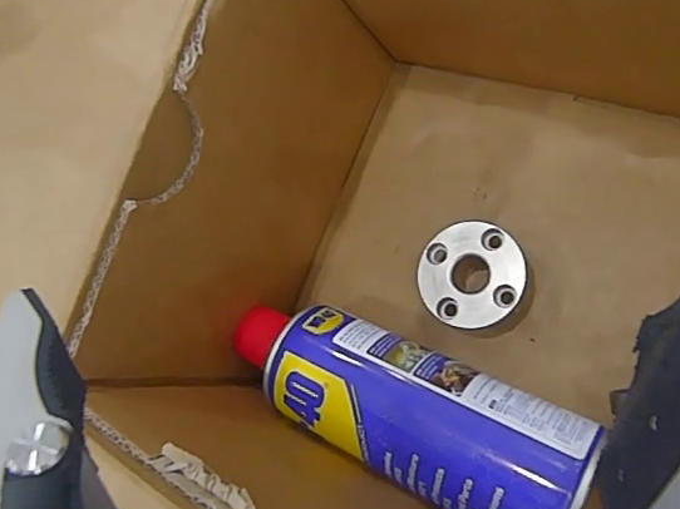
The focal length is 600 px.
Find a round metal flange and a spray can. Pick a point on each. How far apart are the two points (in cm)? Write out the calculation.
Round metal flange: pixel (472, 275), depth ≈ 32.2 cm
Spray can: pixel (511, 464), depth ≈ 24.4 cm
Difference across the image ≈ 7.7 cm
Depth difference = 32.2 - 24.4 = 7.8 cm
Straight-line distance = √(difference across the image² + depth difference²) = √(7.7² + 7.8²) = 11.0 cm
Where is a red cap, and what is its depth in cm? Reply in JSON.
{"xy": [260, 326], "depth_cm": 33.5}
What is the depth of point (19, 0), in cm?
26.7
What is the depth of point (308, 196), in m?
0.352
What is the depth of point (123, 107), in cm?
25.0
